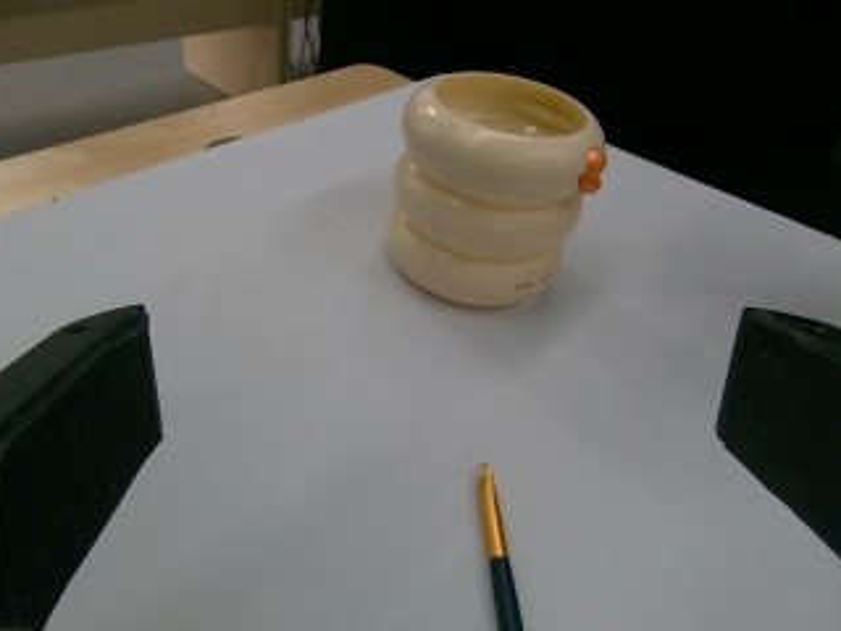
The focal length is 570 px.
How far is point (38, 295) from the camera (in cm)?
28.6
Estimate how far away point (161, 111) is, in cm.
192.3
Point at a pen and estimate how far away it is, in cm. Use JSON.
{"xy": [498, 545], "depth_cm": 21.1}
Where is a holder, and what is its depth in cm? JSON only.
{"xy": [495, 185], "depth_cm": 26.3}
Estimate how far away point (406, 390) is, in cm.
26.9
